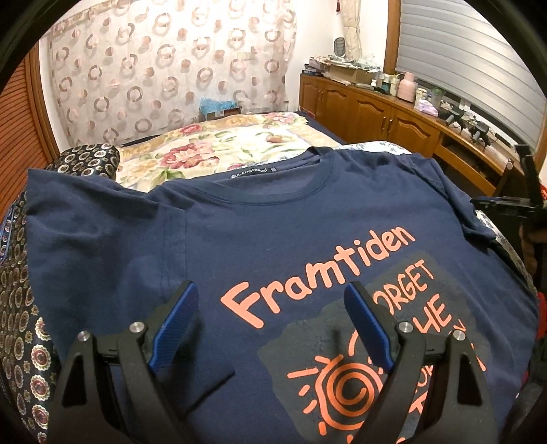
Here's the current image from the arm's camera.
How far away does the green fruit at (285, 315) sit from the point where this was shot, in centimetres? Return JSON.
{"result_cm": null}
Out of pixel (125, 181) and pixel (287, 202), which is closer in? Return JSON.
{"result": "pixel (287, 202)"}
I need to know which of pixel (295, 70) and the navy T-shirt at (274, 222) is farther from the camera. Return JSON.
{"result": "pixel (295, 70)"}
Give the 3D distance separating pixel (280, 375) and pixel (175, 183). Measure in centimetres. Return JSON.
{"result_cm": 21.0}
